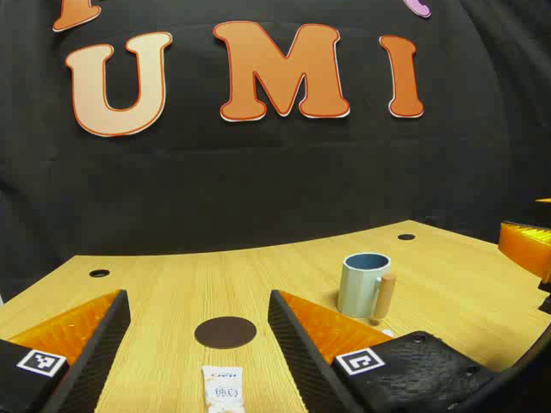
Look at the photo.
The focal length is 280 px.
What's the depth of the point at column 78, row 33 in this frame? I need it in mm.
483mm
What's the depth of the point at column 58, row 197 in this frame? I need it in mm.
579mm
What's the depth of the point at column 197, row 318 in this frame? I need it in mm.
427mm
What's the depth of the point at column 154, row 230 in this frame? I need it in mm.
687mm
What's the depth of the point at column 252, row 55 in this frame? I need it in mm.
637mm
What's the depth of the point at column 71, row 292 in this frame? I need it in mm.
446mm
